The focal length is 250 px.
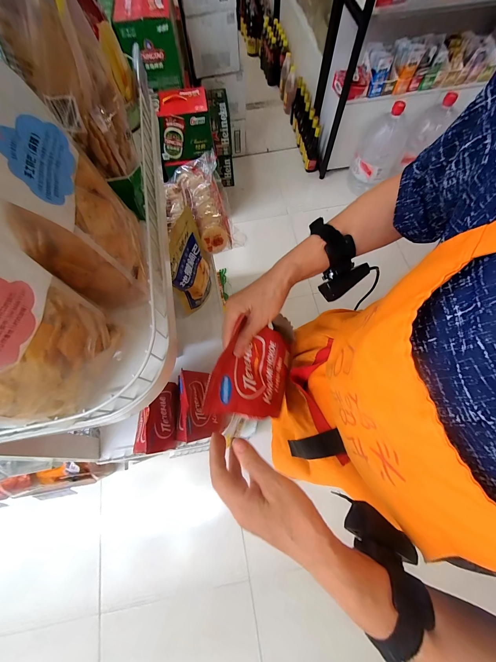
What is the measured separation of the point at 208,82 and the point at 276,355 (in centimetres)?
181.3

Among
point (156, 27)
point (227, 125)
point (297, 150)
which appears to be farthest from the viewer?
point (297, 150)

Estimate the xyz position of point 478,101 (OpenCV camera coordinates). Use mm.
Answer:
(170, -170, 183)

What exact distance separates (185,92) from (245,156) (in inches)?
28.11

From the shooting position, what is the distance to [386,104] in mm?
1368

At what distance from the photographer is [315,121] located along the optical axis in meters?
1.512

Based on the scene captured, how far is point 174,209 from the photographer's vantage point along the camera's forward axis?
71.4 centimetres

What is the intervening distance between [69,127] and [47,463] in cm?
58.9

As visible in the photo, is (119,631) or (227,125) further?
(227,125)

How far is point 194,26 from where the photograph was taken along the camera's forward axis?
1.236m

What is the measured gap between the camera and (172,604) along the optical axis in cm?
114.5

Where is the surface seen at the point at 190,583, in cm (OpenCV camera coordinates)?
(-28.4, 125.3, 123.2)

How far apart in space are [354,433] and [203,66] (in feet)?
6.353

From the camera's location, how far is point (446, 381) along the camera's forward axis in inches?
6.49

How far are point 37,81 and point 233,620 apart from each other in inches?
75.17

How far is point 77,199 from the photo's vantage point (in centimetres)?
23.8

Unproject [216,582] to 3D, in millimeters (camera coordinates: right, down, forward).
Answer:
(-164, 1287, 1268)

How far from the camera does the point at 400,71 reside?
124.0 cm

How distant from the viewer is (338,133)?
1497 millimetres

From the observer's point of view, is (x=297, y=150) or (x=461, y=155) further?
(x=297, y=150)

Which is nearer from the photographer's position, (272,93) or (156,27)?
(156,27)

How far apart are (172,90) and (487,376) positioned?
155.5 cm

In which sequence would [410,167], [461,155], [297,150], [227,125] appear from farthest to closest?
[297,150] > [227,125] > [410,167] > [461,155]
